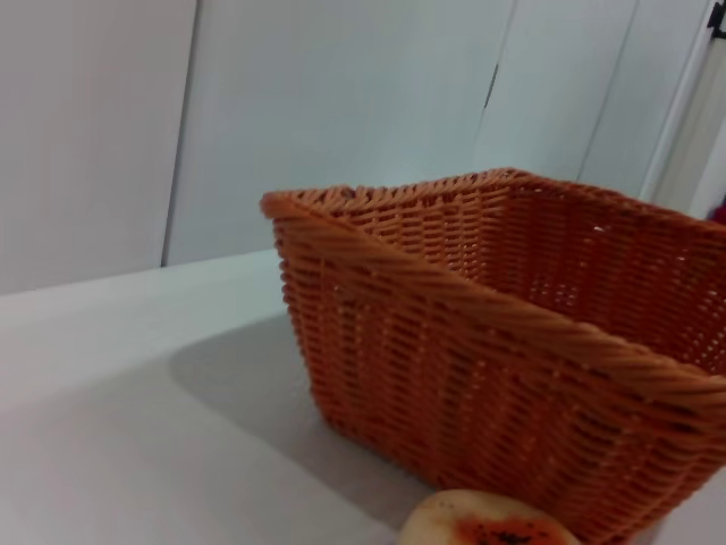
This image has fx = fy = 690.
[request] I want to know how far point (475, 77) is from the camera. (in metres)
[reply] 0.747 m
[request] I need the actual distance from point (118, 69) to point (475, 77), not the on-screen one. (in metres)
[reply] 0.426 m
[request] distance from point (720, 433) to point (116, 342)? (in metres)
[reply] 0.315 m
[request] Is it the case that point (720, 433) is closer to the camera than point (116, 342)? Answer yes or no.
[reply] Yes
